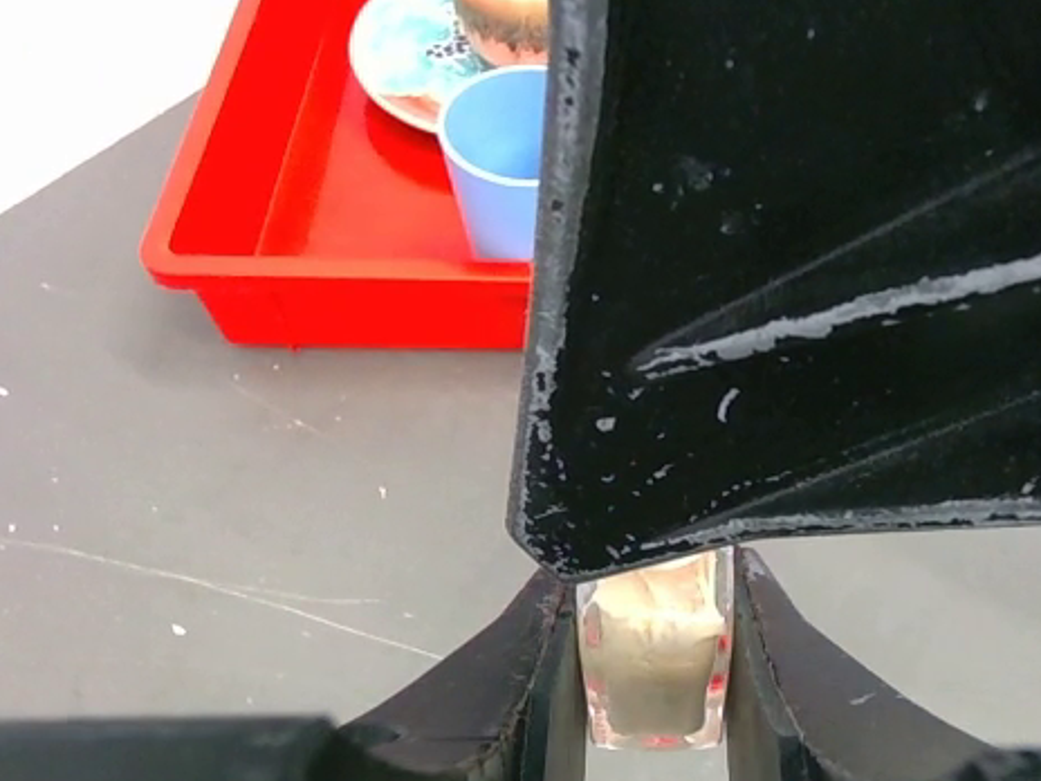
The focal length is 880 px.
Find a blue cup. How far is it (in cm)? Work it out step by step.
Pixel: (496, 131)
Endpoints: (481, 256), (494, 71)
Size in pixels = √((494 - 481)² + (256 - 71)²) = 185 px
True size ≈ 9.1 cm
Depth = focal length × true size / size in pixels = 880 × 9.1 / 185 = 43.3 cm
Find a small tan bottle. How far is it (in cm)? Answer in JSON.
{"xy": [653, 669], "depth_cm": 11.1}
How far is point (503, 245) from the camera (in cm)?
43.7
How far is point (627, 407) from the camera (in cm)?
8.2
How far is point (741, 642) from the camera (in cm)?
10.7
